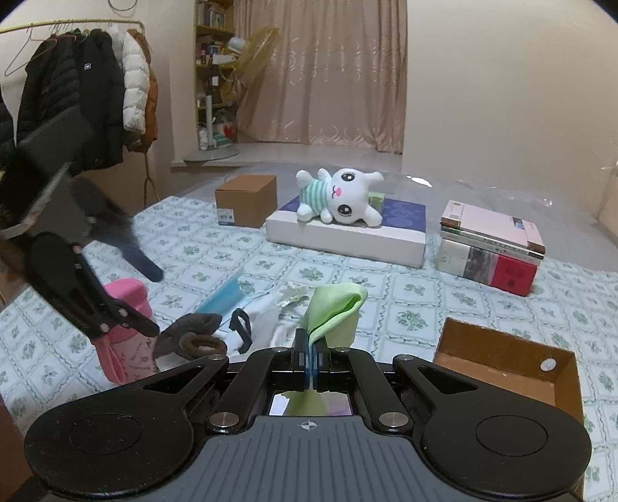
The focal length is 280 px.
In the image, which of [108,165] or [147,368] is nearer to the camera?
[147,368]

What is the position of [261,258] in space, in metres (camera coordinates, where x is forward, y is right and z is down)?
(0.607, -0.098, -0.019)

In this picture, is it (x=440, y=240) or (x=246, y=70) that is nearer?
(x=440, y=240)

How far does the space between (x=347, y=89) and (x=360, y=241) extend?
1.752 m

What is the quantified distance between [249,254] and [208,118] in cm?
147.4

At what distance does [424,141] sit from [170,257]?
46.83 inches

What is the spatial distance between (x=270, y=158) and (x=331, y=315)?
171.6 cm

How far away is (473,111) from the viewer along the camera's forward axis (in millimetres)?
1030

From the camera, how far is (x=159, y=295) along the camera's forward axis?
1.589 ft

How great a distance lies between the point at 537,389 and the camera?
28.0 cm

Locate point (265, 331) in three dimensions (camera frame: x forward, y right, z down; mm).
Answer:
(340, -52, 78)

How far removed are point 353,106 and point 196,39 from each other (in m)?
1.296

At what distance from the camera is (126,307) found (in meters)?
0.197

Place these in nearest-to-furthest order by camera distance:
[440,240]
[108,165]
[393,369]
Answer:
[393,369]
[440,240]
[108,165]

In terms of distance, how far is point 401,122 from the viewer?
1.729 meters

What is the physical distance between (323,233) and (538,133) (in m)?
1.251

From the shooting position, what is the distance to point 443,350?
36.1 cm

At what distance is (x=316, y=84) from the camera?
6.051ft

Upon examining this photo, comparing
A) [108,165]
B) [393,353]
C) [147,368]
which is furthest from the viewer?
[108,165]

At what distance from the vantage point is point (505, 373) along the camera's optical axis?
318 millimetres

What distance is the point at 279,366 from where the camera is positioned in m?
0.095

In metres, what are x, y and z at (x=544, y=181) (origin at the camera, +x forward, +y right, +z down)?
(1.028, 1.172, -0.423)
